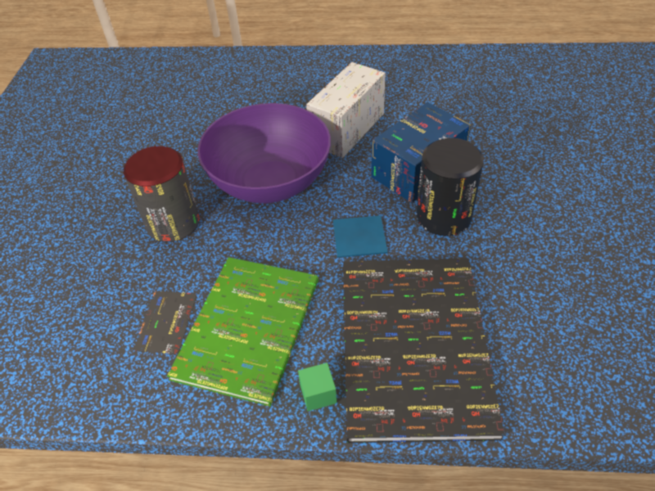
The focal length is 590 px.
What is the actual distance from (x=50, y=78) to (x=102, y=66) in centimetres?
9.3

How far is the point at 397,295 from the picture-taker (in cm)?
70.8

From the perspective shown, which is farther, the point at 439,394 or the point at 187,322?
the point at 187,322

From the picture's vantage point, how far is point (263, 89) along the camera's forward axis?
1020mm

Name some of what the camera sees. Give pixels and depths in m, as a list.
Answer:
- book [416,353]: 0.655 m
- box [350,105]: 0.851 m
- can [449,186]: 0.711 m

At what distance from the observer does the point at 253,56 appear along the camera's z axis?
1.091m

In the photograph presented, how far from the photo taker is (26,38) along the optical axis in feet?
7.793

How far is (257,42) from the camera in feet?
7.473

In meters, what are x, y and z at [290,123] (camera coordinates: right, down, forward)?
(-0.055, -0.181, 0.885)

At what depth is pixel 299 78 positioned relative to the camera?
1036 mm

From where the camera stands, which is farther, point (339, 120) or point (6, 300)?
point (339, 120)

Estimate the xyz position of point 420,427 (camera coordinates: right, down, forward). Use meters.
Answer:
(0.094, 0.184, 0.599)

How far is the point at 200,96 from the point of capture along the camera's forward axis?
101.4 centimetres

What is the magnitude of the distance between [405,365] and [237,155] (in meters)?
0.417

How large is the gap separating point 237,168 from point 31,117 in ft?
1.298

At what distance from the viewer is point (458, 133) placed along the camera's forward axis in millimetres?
812

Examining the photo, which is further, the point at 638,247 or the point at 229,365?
the point at 638,247

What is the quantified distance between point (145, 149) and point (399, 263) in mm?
352
